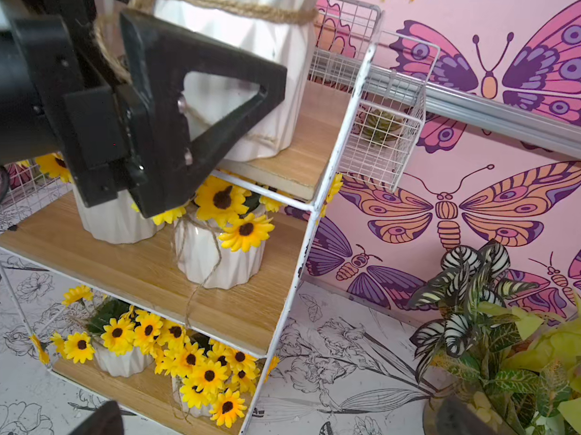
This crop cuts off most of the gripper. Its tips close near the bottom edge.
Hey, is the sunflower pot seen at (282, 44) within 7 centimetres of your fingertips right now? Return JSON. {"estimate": false}
